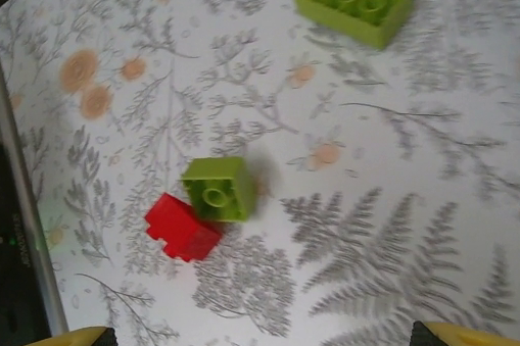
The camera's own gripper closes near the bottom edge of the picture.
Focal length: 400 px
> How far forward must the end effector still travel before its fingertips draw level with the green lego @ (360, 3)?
18 centimeters
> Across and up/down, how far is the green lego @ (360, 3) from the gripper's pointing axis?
right 6 centimeters; up 7 centimeters
